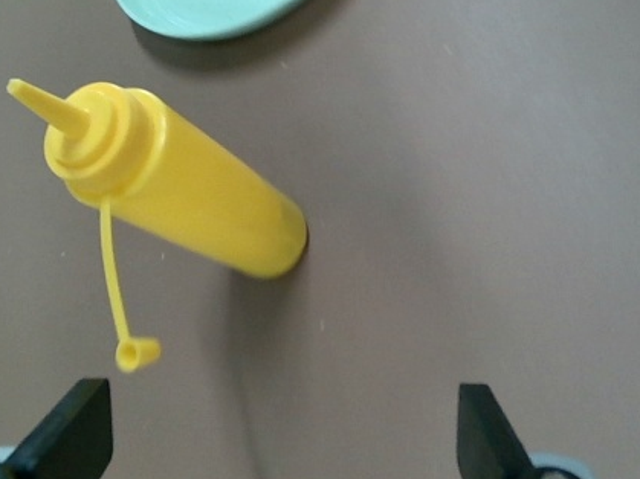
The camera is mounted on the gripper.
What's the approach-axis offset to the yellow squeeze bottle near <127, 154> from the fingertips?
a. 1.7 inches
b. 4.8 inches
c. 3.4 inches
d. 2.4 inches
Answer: a
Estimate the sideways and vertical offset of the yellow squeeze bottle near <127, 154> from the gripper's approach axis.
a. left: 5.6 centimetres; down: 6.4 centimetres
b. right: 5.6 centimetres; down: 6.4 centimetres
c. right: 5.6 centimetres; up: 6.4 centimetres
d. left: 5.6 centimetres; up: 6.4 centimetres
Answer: d
